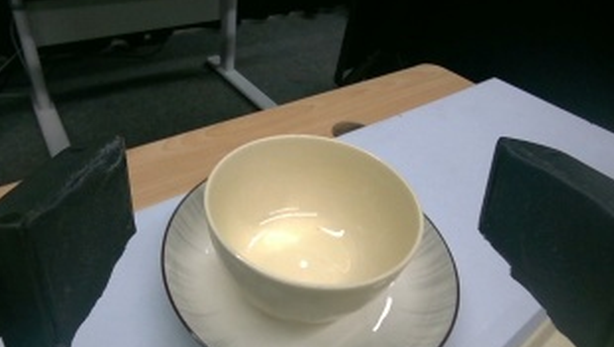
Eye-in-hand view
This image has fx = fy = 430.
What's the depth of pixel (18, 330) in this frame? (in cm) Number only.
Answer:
6.4
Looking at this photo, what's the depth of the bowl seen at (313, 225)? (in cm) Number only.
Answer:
30.4
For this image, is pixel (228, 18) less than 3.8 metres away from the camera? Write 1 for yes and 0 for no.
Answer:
1
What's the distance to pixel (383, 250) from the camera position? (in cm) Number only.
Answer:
26.4
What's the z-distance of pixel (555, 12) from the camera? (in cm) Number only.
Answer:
80.0
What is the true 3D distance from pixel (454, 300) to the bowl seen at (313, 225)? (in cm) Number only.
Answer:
10.2
